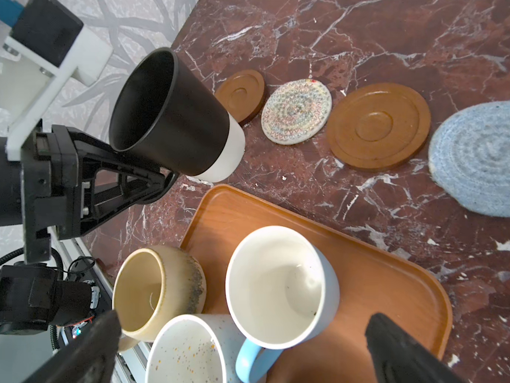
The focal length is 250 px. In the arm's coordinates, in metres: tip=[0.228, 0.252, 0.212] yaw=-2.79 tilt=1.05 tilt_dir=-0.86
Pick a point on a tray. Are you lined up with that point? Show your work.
Tray: pixel (373, 272)
Going straight down, the gripper lands at: (313, 321)
Gap right in the image ≈ 0.038 m
Gap up in the image ≈ 0.040 m
Image right, in the arm's axes = (cos(yaw), sin(yaw)) = (cos(-2.79), sin(-2.79)) = (-0.939, -0.344)
Image up, in the arm's axes = (-sin(yaw), cos(yaw)) = (0.344, -0.939)
Move = gap right * image right + gap up * image up = 0.038 * (-0.939, -0.344) + 0.040 * (0.344, -0.939) = (-0.022, -0.051) m
Target = tip + move = (0.228, 0.252) + (-0.022, -0.051) = (0.206, 0.201) m
Distance to move = sqrt((-0.022)^2 + (-0.051)^2) = 0.056 m
Lined up (within 0.02 m)? 0.056 >= 0.02, so no
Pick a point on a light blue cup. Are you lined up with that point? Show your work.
Light blue cup: pixel (277, 287)
Going straight down, the gripper lands at: (313, 321)
Gap right in the image ≈ -0.056 m
Gap up in the image ≈ 0.030 m
Image right, in the arm's axes = (cos(yaw), sin(yaw)) = (cos(-2.79), sin(-2.79)) = (-0.939, -0.344)
Image up, in the arm's axes = (-sin(yaw), cos(yaw)) = (0.344, -0.939)
Move = gap right * image right + gap up * image up = -0.056 * (-0.939, -0.344) + 0.030 * (0.344, -0.939) = (0.063, -0.009) m
Target = tip + move = (0.228, 0.252) + (0.063, -0.009) = (0.291, 0.243) m
Distance to move = sqrt(0.063^2 + (-0.009)^2) = 0.064 m
Lined up (within 0.02 m)? 0.064 >= 0.02, so no
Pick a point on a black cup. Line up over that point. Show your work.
Black cup: pixel (170, 118)
Going straight down, the gripper lands at: (313, 321)
Gap right in the image ≈ -0.060 m
Gap up in the image ≈ 0.123 m
Image right, in the arm's axes = (cos(yaw), sin(yaw)) = (cos(-2.79), sin(-2.79)) = (-0.939, -0.344)
Image up, in the arm's axes = (-sin(yaw), cos(yaw)) = (0.344, -0.939)
Move = gap right * image right + gap up * image up = -0.060 * (-0.939, -0.344) + 0.123 * (0.344, -0.939) = (0.099, -0.095) m
Target = tip + move = (0.228, 0.252) + (0.099, -0.095) = (0.327, 0.157) m
Distance to move = sqrt(0.099^2 + (-0.095)^2) = 0.137 m
Lined up to begin with (within 0.02 m)? 0.137 >= 0.02, so no
